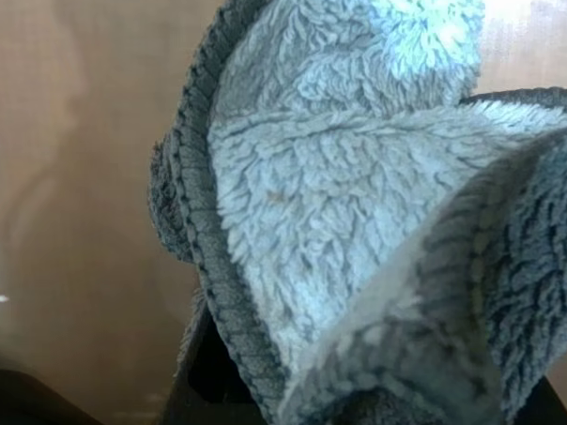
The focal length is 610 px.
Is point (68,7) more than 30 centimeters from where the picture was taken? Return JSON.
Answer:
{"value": true}
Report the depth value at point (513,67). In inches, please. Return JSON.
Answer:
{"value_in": 16.9}
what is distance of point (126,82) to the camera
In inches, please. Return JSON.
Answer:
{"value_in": 17.2}
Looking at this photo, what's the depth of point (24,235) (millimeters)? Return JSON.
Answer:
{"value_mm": 482}
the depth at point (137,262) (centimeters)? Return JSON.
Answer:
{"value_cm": 48.9}
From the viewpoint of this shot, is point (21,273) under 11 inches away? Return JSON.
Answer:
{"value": false}
